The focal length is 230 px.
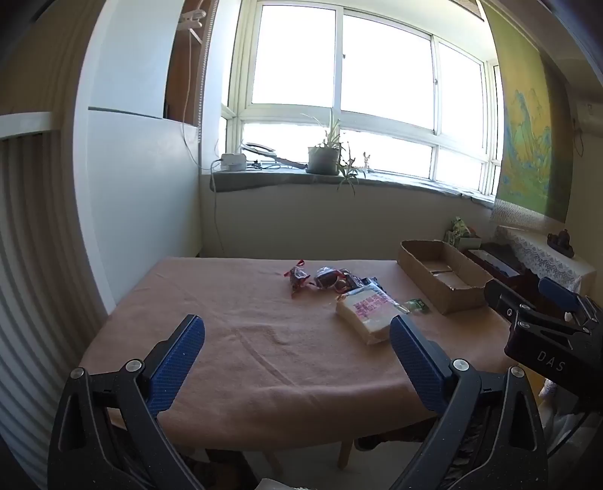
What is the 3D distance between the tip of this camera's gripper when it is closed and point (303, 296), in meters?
0.331

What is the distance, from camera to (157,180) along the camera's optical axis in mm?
533

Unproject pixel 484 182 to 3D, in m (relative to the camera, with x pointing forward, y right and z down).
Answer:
(1.671, 1.860, -0.666)

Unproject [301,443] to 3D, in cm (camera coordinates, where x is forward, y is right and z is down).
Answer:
(21.4, 0.6, 24.1)

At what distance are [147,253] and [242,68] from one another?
150.4cm

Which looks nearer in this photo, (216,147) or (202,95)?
(202,95)

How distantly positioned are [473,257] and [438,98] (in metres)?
1.482

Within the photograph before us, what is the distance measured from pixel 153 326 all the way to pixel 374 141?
1764mm

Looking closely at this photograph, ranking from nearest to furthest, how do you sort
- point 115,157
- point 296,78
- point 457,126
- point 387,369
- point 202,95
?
point 387,369 < point 115,157 < point 202,95 < point 296,78 < point 457,126

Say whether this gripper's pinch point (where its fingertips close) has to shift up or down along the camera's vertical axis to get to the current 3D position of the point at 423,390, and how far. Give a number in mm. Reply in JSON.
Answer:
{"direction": "down", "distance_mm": 23}

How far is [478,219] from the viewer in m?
1.004

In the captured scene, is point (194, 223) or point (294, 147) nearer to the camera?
point (194, 223)

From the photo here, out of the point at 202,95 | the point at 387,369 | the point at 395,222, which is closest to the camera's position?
the point at 387,369

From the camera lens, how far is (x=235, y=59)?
1197 millimetres

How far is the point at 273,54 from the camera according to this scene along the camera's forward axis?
49.47 inches

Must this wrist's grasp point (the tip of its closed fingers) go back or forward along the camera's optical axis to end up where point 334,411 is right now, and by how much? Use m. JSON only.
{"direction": "forward", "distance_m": 0.098}

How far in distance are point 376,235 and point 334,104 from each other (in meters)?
1.081

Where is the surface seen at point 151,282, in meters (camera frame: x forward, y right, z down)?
(0.450, -0.332, 0.075)

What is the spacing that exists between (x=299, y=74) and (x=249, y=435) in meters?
1.883

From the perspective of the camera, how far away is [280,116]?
1.441 metres

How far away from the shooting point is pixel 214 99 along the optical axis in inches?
33.78

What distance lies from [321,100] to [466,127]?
4.572ft

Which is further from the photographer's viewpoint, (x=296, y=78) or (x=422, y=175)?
(x=422, y=175)

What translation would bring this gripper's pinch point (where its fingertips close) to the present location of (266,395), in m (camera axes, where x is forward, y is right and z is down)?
(0.112, -0.037, 0.144)

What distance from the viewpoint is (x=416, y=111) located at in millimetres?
1473

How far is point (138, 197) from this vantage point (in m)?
0.448

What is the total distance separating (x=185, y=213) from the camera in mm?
766
